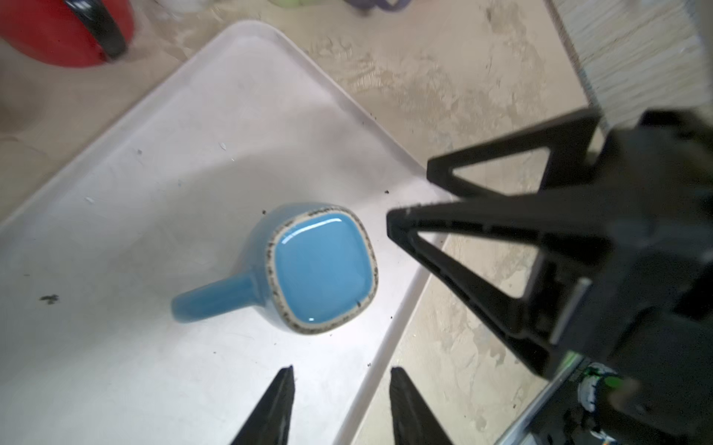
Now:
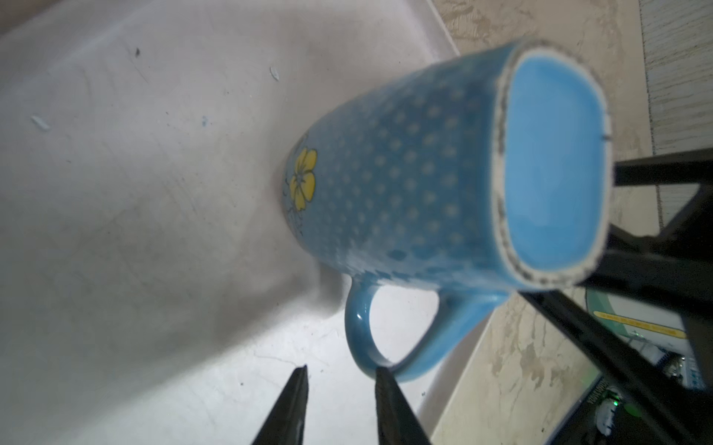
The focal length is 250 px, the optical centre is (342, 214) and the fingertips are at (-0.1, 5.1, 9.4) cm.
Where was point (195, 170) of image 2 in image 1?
[176, 214]
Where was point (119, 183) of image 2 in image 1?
[131, 227]
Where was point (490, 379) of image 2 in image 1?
[440, 355]
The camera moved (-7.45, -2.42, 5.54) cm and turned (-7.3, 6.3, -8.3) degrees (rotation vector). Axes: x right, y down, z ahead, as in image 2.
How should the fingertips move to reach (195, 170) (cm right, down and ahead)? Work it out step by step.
Same point in image 1: (176, 214)
Lens distortion: small
With the camera's turn undone = (176, 214) rotated by (7.3, -6.3, 8.3) degrees = (135, 152)
Disparity in x = 135 - 195 = -60 px
Pixels from centre = 135 - 342 = -207 px
Depth = (focal length * move right - pixels from centre * move ahead) / disparity = (250 * (-7.45) - (-207) * 5.54) / (-60) = (-1862.5 - (-1146.78)) / (-60) = -715.72 / (-60) = 11.9 cm
Right of the camera: about -7.0 cm
Down from the camera: about -1.9 cm
From the fingertips = (right, down, depth) - fingertips = (-7.0, -1.9, 11.9) - (-0.1, 5.1, 9.4) = (-6.9, -7.0, 2.5) cm
Would the fingertips close on that exact spot? no
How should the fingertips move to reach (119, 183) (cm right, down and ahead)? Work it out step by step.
Same point in image 1: (131, 227)
Lens distortion: small
With the camera's turn undone = (131, 227) rotated by (7.3, -6.3, 8.3) degrees = (79, 158)
Disparity in x = 79 - 119 = -40 px
Pixels from centre = 79 - 342 = -263 px
Depth = (focal length * move right - pixels from centre * move ahead) / disparity = (250 * (-7.45) - (-263) * 5.54) / (-40) = (-1862.5 - (-1457.02)) / (-40) = -405.48 / (-40) = 10.1 cm
Right of the camera = (x - centre x) * depth / focal length = (119 - 342) * 10.1 / 250 = -9.0 cm
Down from the camera = (y - centre y) * depth / focal length = (183 - 214) * 10.1 / 250 = -1.3 cm
From the fingertips = (right, down, depth) - fingertips = (-9.0, -1.3, 10.1) - (-0.1, 5.1, 9.4) = (-8.9, -6.4, 0.7) cm
Would the fingertips close on that exact spot? no
